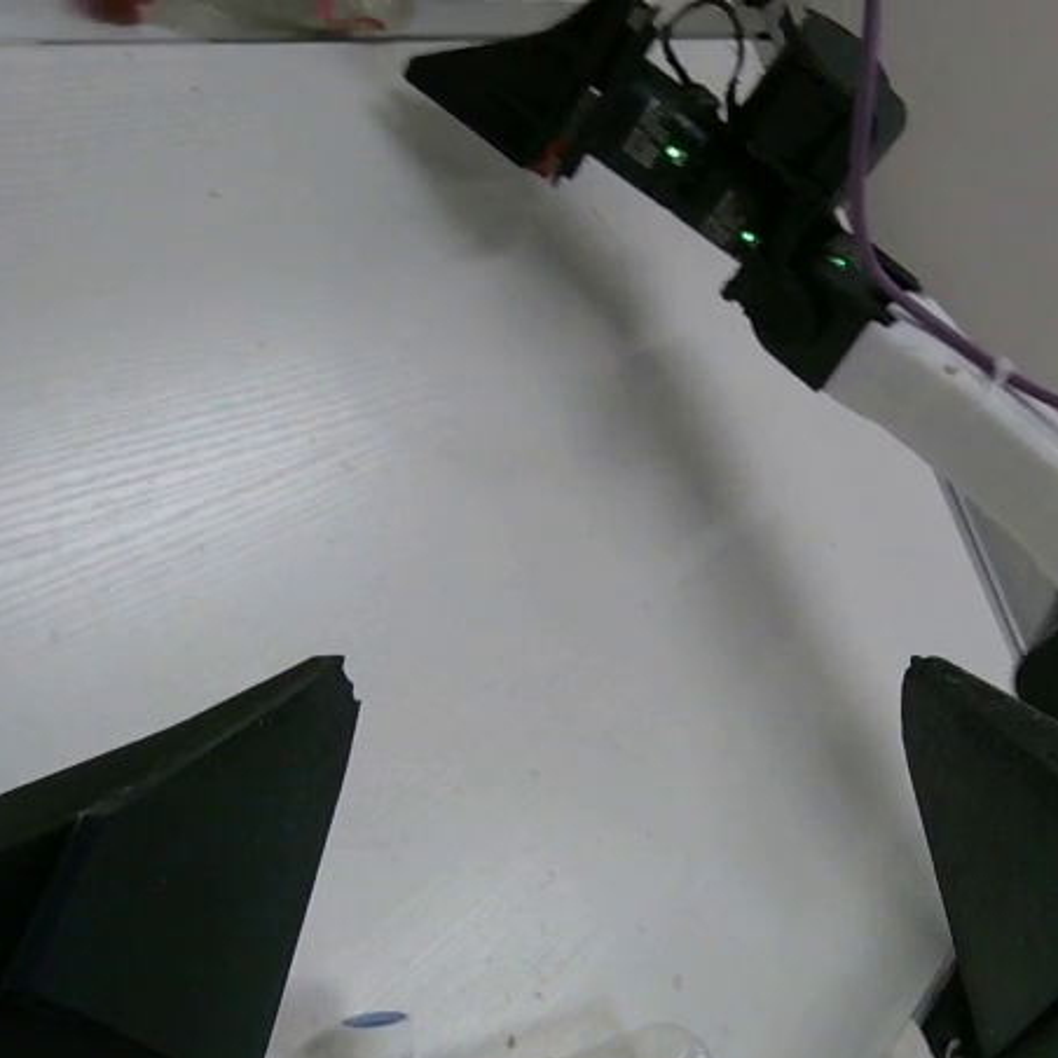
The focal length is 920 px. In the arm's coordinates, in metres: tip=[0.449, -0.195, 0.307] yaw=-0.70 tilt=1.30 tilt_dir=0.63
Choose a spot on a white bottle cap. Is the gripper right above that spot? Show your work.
White bottle cap: at (368, 1054)
Where the gripper would land: (170, 794)
Offset right in the image ≈ 0.076 m
Offset up in the image ≈ -0.096 m
Image right, in the arm's axes = (cos(yaw), sin(yaw)) = (cos(-0.70), sin(-0.70)) = (0.765, -0.644)
Image up, in the arm's axes = (-sin(yaw), cos(yaw)) = (0.644, 0.765)
Move = offset right · image right + offset up · image up = 0.076 · (0.765, -0.644) + (-0.096) · (0.644, 0.765) = (-0.004, -0.122) m
Target = tip + move = (0.449, -0.195) + (-0.004, -0.122) = (0.445, -0.317) m
Distance to move = √((-0.004)² + (-0.122)²) = 0.122 m
Lined up (within 0.02 m)? 0.122 ≥ 0.02, so no
